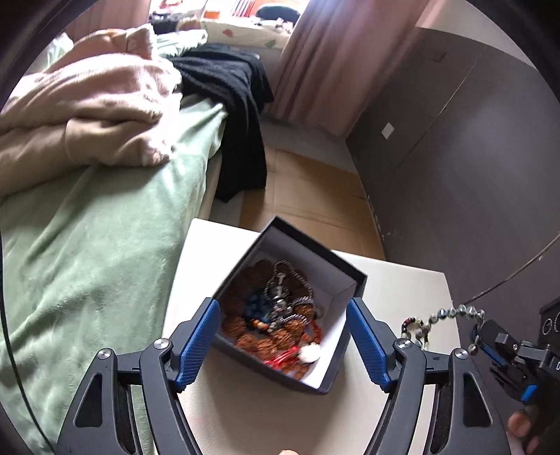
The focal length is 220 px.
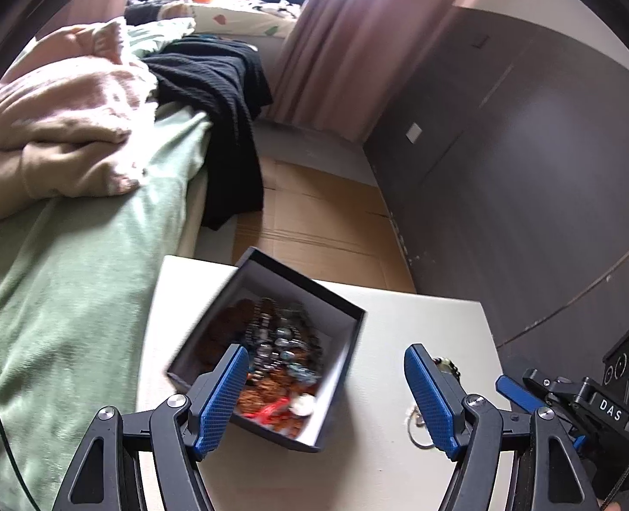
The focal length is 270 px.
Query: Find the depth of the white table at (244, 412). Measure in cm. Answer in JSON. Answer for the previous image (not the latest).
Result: {"value_cm": 14.1}
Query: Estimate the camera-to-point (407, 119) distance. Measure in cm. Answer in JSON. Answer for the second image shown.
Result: {"value_cm": 119.7}
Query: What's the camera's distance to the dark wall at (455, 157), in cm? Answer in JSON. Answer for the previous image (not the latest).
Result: {"value_cm": 60.2}
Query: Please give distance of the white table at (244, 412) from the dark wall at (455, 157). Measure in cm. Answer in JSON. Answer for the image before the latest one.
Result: {"value_cm": 98.9}
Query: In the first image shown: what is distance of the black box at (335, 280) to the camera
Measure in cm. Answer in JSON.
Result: {"value_cm": 20.9}
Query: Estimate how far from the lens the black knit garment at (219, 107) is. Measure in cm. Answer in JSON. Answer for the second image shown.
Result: {"value_cm": 46.2}
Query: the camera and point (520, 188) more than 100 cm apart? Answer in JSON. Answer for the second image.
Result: {"value": false}
